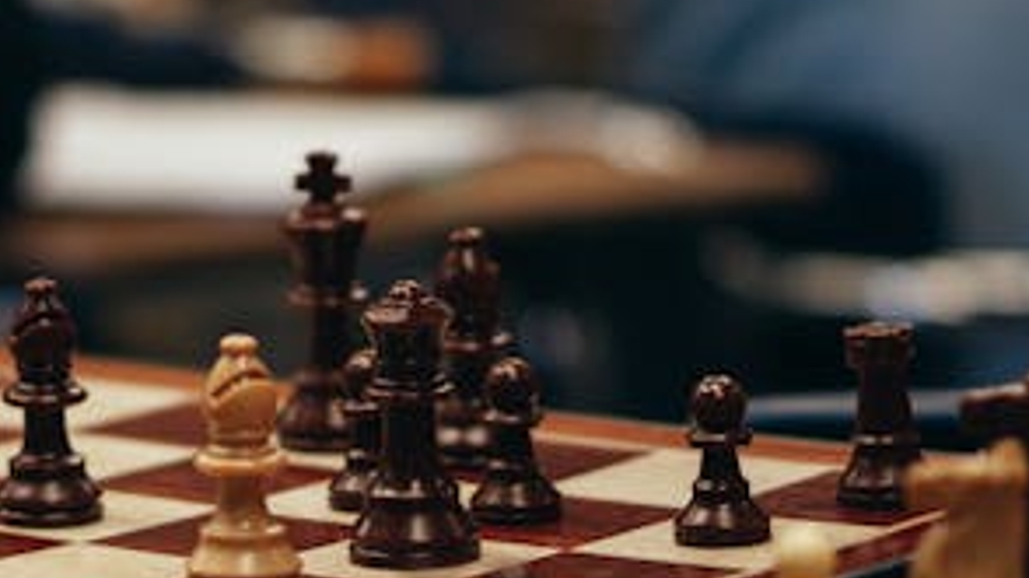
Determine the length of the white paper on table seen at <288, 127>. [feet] 1.0 feet
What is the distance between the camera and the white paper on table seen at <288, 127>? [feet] 8.9 feet
